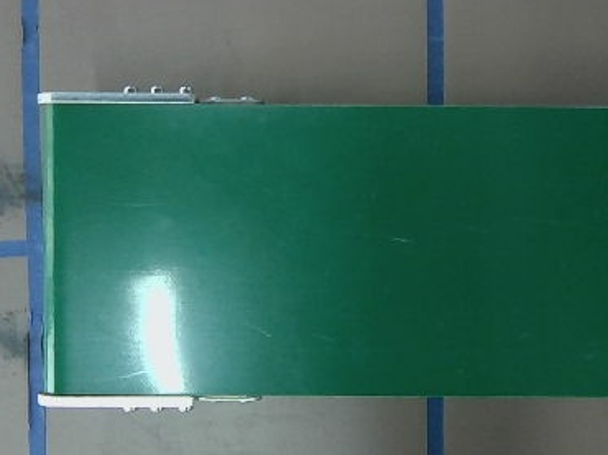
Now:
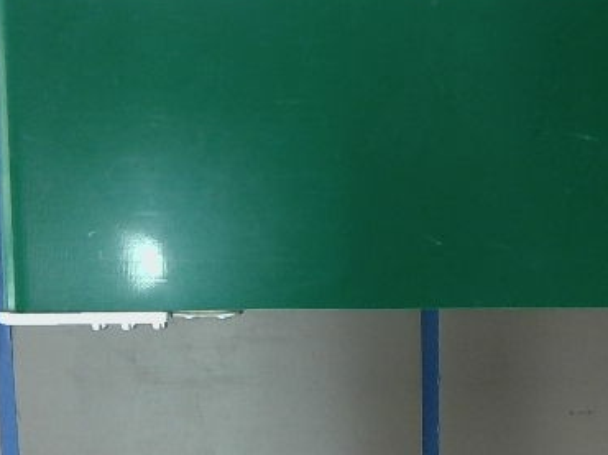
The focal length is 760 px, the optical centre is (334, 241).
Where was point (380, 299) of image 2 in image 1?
[389, 387]
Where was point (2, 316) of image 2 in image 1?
[42, 398]
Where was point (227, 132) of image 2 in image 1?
[251, 233]
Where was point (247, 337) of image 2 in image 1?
[264, 415]
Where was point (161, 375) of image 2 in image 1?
[183, 449]
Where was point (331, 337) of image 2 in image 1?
[342, 416]
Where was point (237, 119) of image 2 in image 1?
[260, 221]
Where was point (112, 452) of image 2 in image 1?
out of view
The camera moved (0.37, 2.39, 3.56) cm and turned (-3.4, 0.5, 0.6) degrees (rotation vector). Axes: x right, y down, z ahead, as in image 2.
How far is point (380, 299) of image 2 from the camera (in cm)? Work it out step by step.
In image 1: (389, 387)
Lens distortion: small
Without the rotation = (389, 387) rotated by (3.4, -0.5, -0.6) degrees = (383, 340)
Shift in y = 340 - 299 = 41 px
Pixels from centre = 340 - 241 = 99 px
Depth = (focal length · move down - pixels from centre · move ahead) / shift = (760 · 2.39 - 99 · 3.56) / 41 = (1816.4 - 352.44) / 41 = 1463.96 / 41 = 35.7 cm
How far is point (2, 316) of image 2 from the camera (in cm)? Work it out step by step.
In image 1: (42, 398)
Lens distortion: small
Without the rotation = (42, 398) rotated by (3.4, -0.5, -0.6) degrees = (39, 355)
Shift in y = 355 - 316 = 39 px
Pixels from centre = 355 - 241 = 114 px
Depth = (focal length · move down - pixels from centre · move ahead) / shift = (760 · 2.39 - 114 · 3.56) / 39 = (1816.4 - 405.84) / 39 = 1410.56 / 39 = 36.2 cm
